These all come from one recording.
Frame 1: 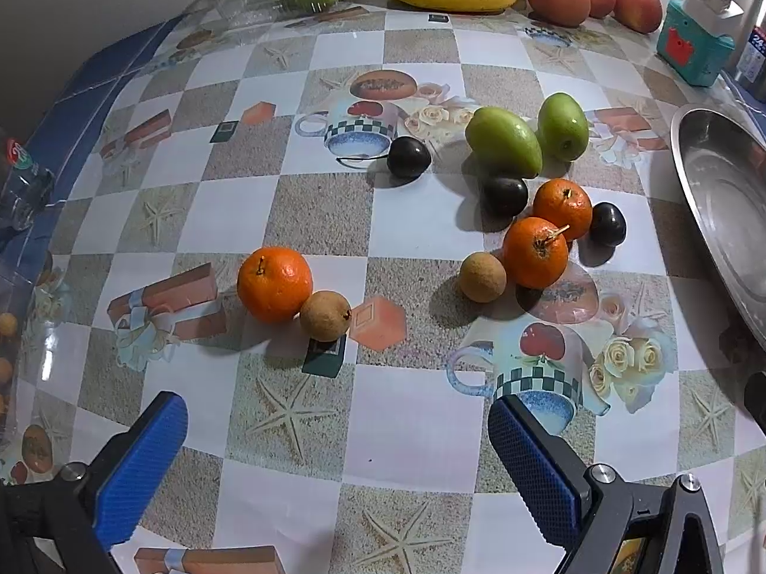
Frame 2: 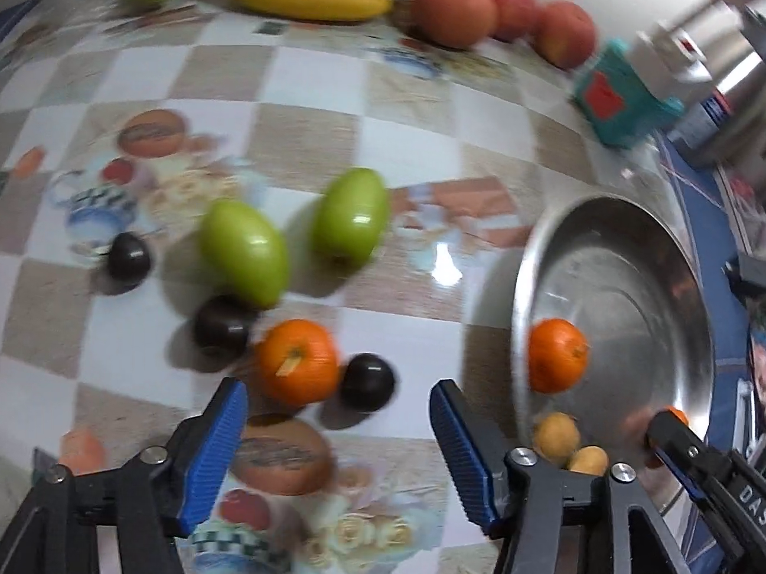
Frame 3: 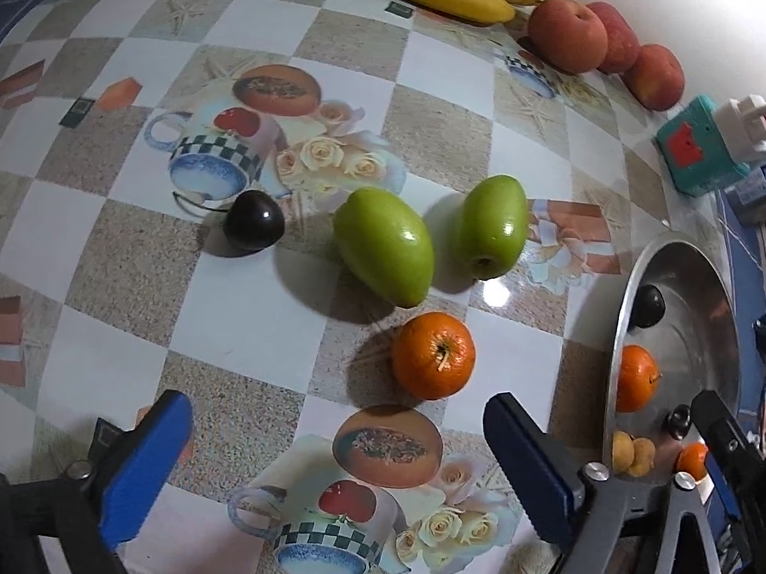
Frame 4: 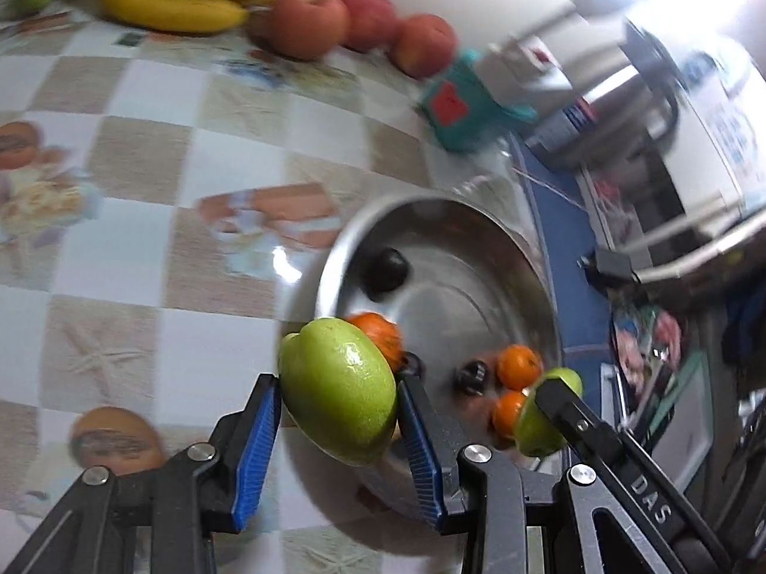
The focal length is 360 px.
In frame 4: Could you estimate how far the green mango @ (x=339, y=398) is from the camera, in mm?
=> I'd estimate 102 millimeters.
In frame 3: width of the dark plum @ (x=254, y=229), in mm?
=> Around 26 millimeters across.
